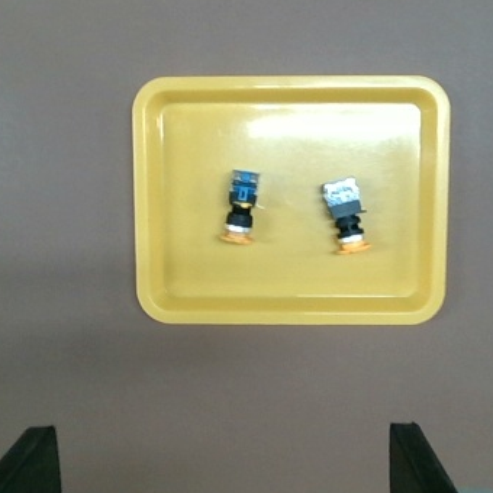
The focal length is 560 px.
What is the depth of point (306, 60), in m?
0.609
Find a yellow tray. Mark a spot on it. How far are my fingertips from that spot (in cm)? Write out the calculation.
Where the fingertips would meet: at (224, 434), depth ≈ 16.4 cm
Yellow tray: at (150, 273), depth ≈ 61.7 cm
Ahead = object depth - fingertip depth = 61.7 - 16.4 = 45.3 cm
Right of the fingertips ≈ -11.1 cm
Down from the fingertips ≈ -1.2 cm
Total distance = √(ahead² + right² + down²) = √(45.3² + (-11.1)² + (-1.2)²) = 46.7 cm
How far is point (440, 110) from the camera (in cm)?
58.3
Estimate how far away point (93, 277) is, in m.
0.642
